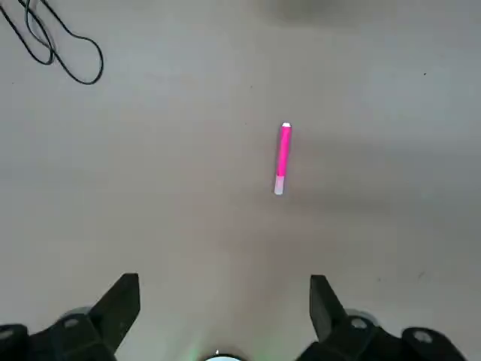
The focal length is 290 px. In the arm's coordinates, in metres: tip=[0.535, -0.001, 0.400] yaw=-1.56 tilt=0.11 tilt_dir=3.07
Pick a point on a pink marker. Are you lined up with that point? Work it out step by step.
Pink marker: at (286, 129)
Spot straight below the gripper: (242, 160)
Offset right in the image ~ 0.079 m
Offset up in the image ~ 0.057 m
Image right, in the arm's axes = (cos(yaw), sin(yaw)) = (cos(-1.56), sin(-1.56)) = (0.011, -1.000)
Image up, in the arm's axes = (-sin(yaw), cos(yaw)) = (1.000, 0.011)
Move = offset right * image right + offset up * image up = 0.079 * (0.011, -1.000) + 0.057 * (1.000, 0.011) = (0.058, -0.078) m
Goal = tip + move = (0.535, -0.001) + (0.058, -0.078) = (0.593, -0.079) m
Length of the move = sqrt(0.058**2 + (-0.078)**2) = 0.097 m
Lined up (within 0.02 m)? 0.097 >= 0.02, so no
